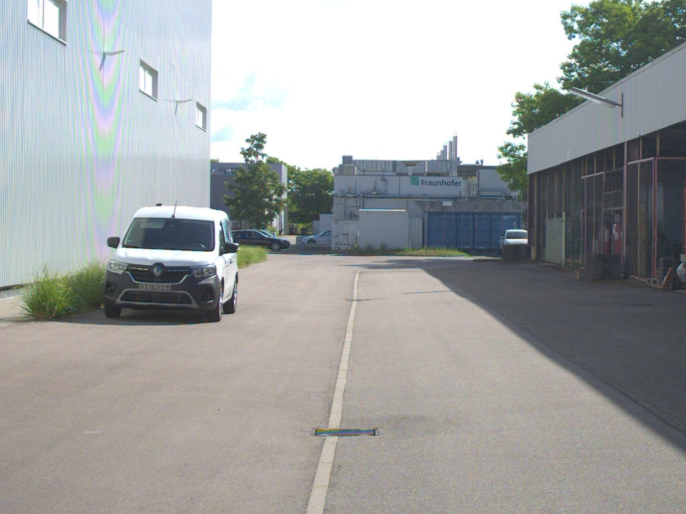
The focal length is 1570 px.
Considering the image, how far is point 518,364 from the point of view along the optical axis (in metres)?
17.6

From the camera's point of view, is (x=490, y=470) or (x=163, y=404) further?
(x=163, y=404)

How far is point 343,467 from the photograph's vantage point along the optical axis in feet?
34.3

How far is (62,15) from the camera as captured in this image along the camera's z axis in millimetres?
35359

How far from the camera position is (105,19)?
40177mm

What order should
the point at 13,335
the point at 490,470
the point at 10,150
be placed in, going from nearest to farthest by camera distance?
the point at 490,470 → the point at 13,335 → the point at 10,150

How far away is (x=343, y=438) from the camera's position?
12015 mm

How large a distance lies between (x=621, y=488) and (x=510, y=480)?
76 centimetres

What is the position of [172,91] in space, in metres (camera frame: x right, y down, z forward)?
(-5.75, -5.56, 53.15)

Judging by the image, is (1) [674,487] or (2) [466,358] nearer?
(1) [674,487]

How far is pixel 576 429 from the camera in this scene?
11.8 meters

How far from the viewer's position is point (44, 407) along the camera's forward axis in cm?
1306

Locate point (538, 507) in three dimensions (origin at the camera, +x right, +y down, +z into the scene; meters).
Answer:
(1.08, 1.38, 8.68)

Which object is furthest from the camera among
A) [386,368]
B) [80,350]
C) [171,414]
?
[80,350]

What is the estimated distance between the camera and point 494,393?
14639 millimetres

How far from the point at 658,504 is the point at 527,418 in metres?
4.21

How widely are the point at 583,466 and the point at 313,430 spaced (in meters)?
2.86

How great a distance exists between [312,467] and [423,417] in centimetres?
283

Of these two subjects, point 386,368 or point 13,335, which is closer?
point 386,368

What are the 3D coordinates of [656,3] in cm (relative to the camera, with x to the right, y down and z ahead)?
(1589, -1277, 7935)

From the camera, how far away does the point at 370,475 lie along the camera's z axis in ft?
33.1

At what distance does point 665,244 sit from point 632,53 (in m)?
32.2

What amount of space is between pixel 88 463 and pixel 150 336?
1117cm
